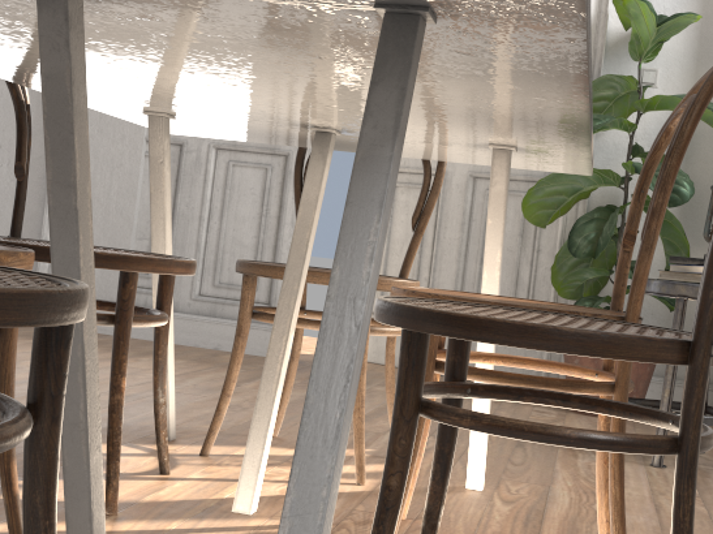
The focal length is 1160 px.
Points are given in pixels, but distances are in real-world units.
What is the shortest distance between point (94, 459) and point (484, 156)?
143 cm

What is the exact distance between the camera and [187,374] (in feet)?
13.4

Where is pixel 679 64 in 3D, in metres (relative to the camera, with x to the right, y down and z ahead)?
(1.32, -0.83, 4.69)

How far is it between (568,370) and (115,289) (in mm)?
3345

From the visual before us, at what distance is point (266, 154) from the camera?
5073mm

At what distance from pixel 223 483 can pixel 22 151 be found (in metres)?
0.80

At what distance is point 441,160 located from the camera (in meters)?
2.86

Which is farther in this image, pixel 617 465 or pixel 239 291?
pixel 239 291

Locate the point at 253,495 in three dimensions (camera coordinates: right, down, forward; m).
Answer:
(-0.19, 0.42, 2.15)

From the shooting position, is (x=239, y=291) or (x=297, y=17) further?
(x=239, y=291)

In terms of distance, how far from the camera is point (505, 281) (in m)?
4.94

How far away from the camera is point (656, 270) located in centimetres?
470

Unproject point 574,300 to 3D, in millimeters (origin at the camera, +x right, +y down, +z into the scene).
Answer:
(868, 132, 4628)

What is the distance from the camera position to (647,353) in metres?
1.27

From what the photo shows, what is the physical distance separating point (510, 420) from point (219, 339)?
12.6ft

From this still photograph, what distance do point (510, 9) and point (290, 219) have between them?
397 cm

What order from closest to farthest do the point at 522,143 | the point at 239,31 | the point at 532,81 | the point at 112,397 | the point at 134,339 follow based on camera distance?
1. the point at 239,31
2. the point at 532,81
3. the point at 112,397
4. the point at 522,143
5. the point at 134,339

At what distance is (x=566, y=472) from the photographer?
3001 millimetres

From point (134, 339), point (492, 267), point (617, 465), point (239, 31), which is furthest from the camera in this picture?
point (134, 339)

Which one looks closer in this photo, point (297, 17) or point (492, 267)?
point (297, 17)

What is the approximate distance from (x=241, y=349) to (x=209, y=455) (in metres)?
0.25

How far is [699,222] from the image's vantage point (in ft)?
15.3

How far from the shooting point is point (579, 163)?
2.51m
